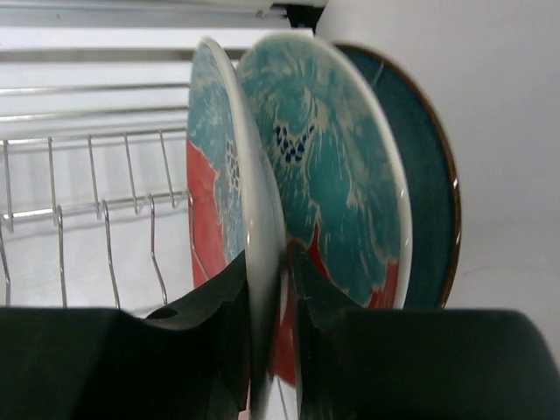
Q: distance from camera to pixel [126, 100]? Measure in centimetres. Leave out the unit.
A: 33.4
Q: Camera distance of pixel [543, 184]? Measure in centimetres. Leave out the unit.
A: 21.5
Q: I want the one farther from the camera, pixel [267, 18] or pixel [422, 44].
A: pixel [267, 18]
Q: Which is the far one, pixel [376, 87] or pixel [59, 145]?
A: pixel [59, 145]
Q: Give me the range from the camera to pixel [528, 177]. Measure in centimetres. Leave out the unit.
A: 22.3
